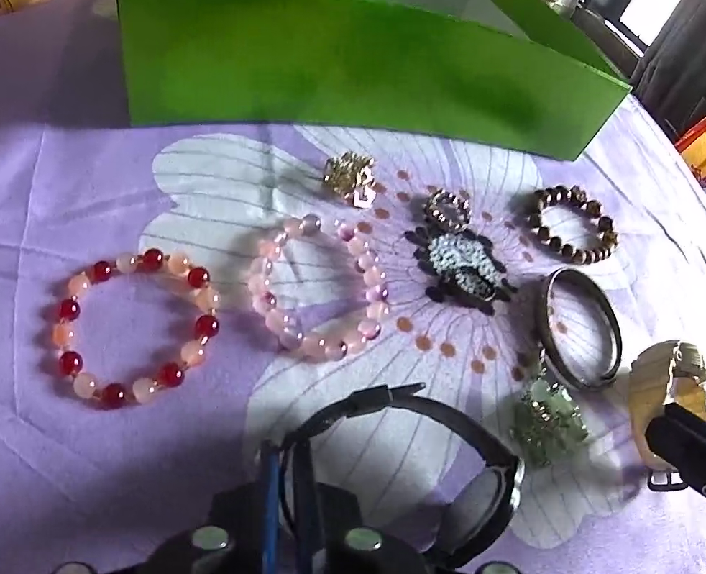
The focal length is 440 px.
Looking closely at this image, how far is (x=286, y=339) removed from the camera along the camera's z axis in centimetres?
14.5

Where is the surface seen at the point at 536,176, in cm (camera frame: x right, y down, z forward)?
(11.5, -7.0, 25.2)

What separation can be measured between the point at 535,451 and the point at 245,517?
4.79 inches

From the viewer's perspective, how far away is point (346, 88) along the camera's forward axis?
0.640 feet

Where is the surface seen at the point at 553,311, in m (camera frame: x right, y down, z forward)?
(0.097, 0.009, 0.196)

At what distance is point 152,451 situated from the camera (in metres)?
0.116

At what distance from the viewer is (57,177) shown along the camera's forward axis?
156mm

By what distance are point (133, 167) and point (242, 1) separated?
0.085m

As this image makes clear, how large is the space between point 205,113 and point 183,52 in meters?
0.036

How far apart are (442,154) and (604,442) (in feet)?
0.541

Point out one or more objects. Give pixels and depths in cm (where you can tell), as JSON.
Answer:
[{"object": "pink bead bracelet", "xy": [319, 285]}, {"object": "panda brooch", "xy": [463, 264], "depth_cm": 19.3}, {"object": "metal bangle", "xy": [615, 332]}, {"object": "green charm", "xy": [545, 424], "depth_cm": 15.5}, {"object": "brown bead bracelet", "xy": [574, 221]}, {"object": "red bead bracelet", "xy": [132, 330]}]

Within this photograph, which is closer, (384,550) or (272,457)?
(384,550)

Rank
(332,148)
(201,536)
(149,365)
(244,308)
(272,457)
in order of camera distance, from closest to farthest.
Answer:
(201,536)
(272,457)
(149,365)
(244,308)
(332,148)

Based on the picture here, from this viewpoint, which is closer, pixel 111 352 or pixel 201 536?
pixel 201 536

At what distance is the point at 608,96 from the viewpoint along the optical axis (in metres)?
0.219

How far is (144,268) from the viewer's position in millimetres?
146

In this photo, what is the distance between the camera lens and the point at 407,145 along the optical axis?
225mm

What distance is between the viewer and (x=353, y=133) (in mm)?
218
